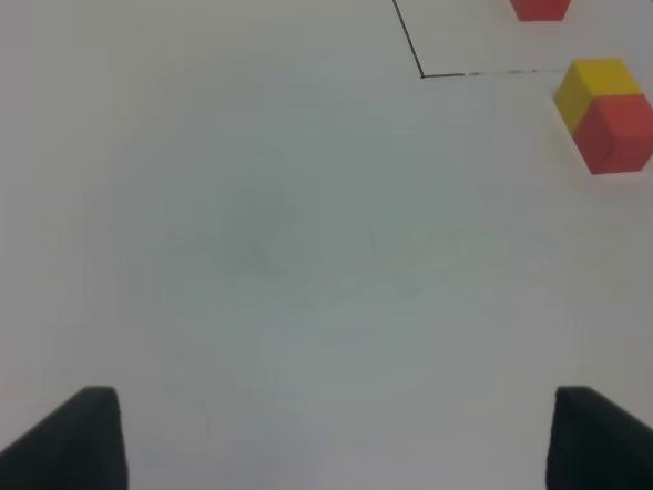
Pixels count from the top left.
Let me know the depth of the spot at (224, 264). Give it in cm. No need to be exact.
41 centimeters
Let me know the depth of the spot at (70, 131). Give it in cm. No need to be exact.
47 centimeters
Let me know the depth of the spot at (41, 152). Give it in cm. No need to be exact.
46 centimeters
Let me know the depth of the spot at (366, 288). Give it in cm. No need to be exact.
41 centimeters
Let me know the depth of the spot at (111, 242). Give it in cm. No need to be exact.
42 centimeters
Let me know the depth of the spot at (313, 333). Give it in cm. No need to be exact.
39 centimeters
